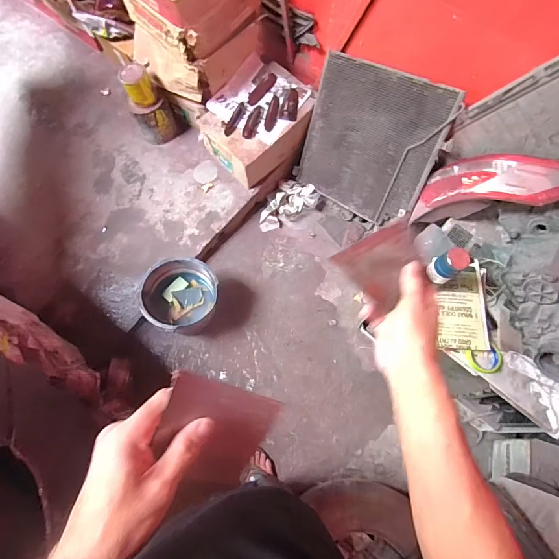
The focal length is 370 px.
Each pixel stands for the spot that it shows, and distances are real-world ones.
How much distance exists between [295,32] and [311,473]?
1.57 metres

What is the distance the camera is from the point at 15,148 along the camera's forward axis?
160.8cm

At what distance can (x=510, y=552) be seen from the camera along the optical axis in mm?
342

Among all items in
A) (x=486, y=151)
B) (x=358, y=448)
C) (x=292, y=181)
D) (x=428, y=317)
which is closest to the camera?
(x=428, y=317)

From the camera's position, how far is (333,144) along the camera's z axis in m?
1.42

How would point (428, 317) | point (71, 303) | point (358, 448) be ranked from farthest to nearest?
1. point (71, 303)
2. point (358, 448)
3. point (428, 317)

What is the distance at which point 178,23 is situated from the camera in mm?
1103

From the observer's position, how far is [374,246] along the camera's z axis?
1.618ft

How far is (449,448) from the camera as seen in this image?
0.38m

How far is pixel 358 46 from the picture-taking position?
1213 mm

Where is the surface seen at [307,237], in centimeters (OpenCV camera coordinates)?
(12.2, -18.8, 161.7)

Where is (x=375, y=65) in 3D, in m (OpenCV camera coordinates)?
(0.308, -0.688, 1.174)

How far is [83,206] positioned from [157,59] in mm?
664

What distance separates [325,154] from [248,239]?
47.8 cm

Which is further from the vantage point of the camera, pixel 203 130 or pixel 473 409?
pixel 203 130

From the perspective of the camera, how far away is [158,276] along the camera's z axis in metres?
1.32

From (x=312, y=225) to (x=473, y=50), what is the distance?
2.700 feet

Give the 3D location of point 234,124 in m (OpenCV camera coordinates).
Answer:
(-0.174, -0.593, 1.394)

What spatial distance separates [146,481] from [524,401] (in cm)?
109.6

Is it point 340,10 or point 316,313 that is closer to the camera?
point 340,10

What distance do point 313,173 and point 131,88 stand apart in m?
0.77

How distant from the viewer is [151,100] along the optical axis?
138.8cm

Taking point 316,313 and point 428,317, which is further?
point 316,313
